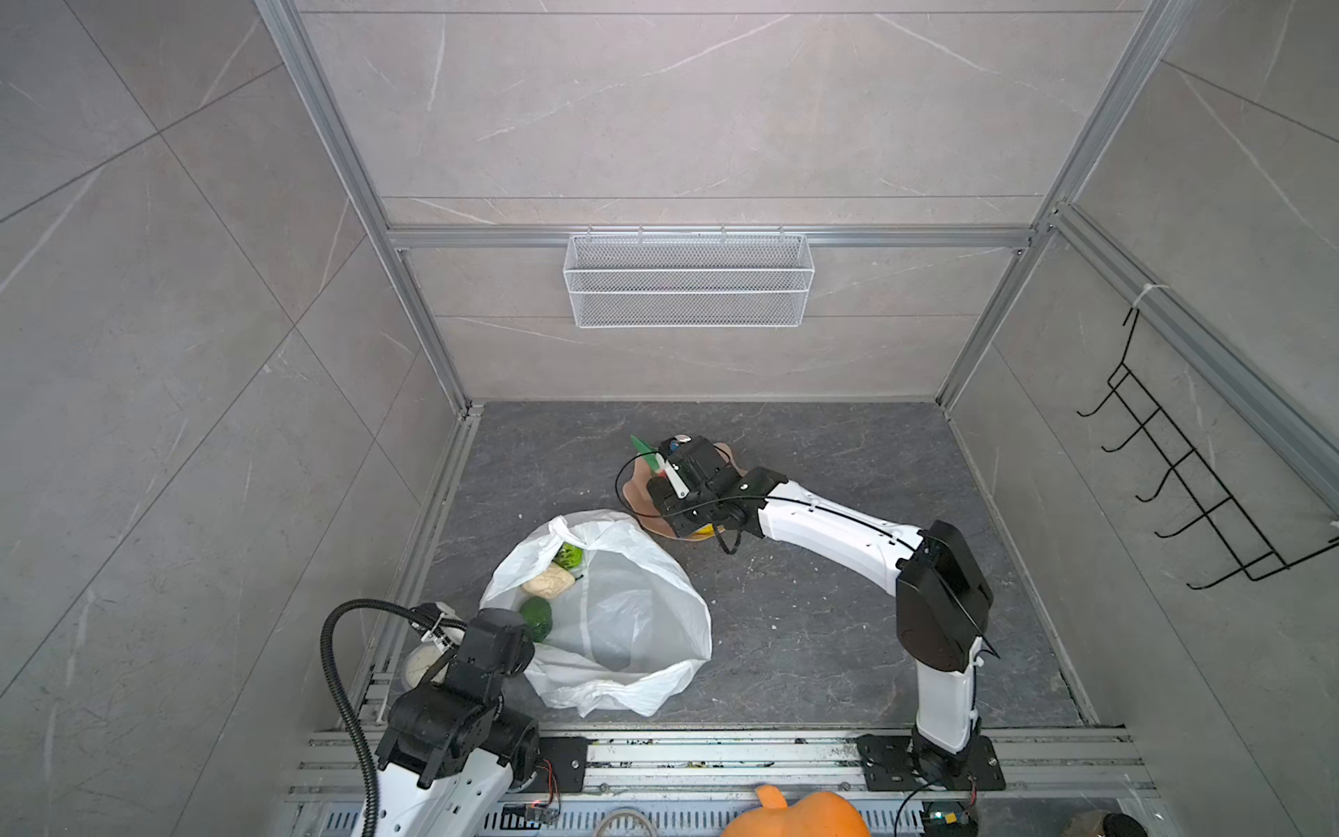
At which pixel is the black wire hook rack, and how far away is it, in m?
(1257, 558), 0.593 m
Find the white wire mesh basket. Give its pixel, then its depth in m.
(701, 287), 0.898 m
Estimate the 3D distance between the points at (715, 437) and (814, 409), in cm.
25.6
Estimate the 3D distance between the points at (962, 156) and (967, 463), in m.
0.647
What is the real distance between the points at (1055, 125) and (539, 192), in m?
0.848
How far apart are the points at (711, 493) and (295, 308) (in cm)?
66.7
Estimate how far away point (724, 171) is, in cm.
85.3
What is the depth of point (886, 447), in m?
1.148
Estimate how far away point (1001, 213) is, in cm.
91.7
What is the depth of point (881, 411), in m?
1.223
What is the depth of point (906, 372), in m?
1.202
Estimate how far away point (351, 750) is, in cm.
46.9
